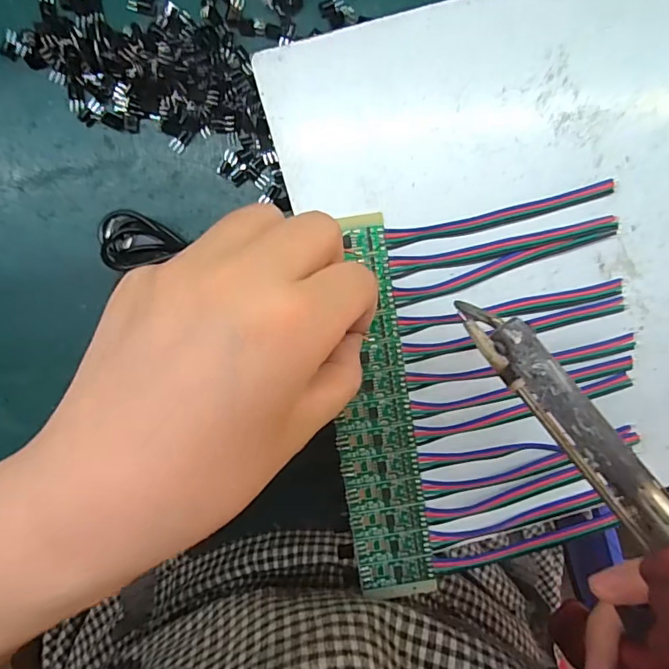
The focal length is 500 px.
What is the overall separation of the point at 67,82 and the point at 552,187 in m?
0.217

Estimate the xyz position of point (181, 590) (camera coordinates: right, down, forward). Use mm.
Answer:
(-87, 149, 299)

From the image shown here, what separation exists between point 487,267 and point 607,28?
0.344ft

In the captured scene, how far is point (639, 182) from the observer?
0.197 meters

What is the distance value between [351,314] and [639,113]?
15.1 cm

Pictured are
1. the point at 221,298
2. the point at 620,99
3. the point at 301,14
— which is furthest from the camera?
the point at 301,14

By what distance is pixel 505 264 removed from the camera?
0.670 ft

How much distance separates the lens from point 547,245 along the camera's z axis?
0.663ft

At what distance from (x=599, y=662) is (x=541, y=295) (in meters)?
0.149

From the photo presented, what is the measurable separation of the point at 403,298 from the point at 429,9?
0.114 meters

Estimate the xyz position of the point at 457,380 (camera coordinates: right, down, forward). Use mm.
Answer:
(54, 20, 211)

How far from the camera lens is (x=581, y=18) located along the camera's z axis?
19.2 centimetres

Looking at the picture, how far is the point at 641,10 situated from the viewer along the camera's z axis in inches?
7.52

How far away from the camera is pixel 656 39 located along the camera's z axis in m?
0.191

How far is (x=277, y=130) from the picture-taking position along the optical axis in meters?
0.203

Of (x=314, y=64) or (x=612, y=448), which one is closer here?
(x=612, y=448)

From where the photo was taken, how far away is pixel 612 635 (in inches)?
7.60

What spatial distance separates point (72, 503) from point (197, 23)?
0.205 meters

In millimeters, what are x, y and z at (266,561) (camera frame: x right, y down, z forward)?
(-37, 129, 289)

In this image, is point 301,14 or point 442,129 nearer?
point 442,129

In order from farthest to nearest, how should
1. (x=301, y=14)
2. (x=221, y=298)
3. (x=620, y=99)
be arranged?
(x=301, y=14) > (x=620, y=99) > (x=221, y=298)

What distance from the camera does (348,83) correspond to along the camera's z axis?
0.655 feet
